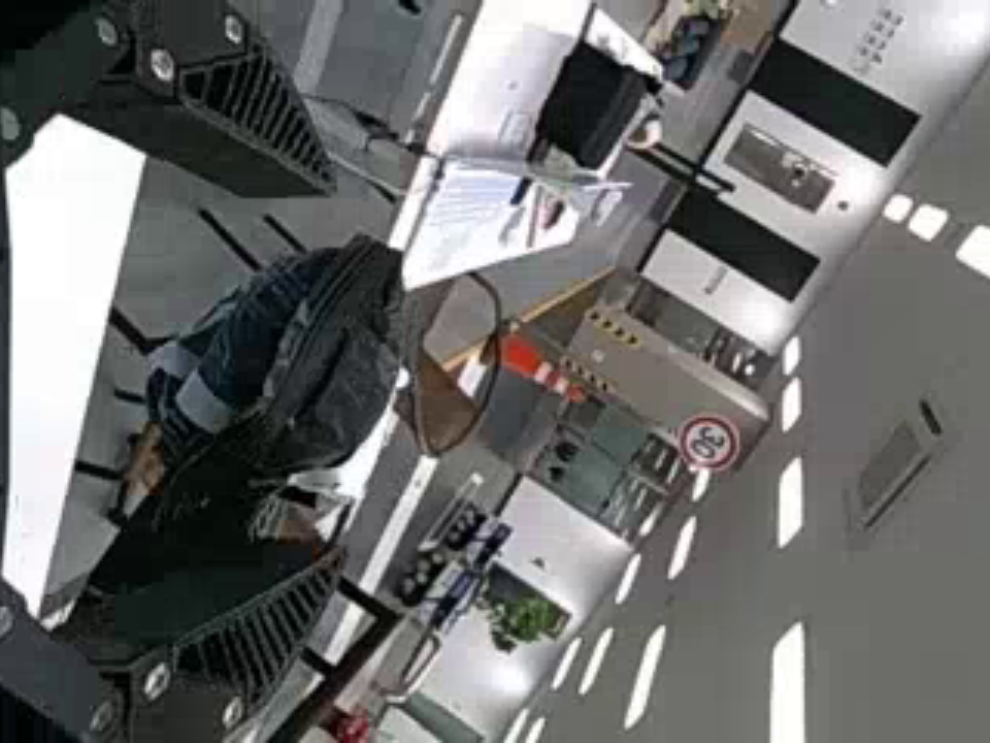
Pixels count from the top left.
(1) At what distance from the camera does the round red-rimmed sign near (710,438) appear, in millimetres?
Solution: About 4996 millimetres
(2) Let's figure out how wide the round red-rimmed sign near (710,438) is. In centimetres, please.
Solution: About 41.1 centimetres
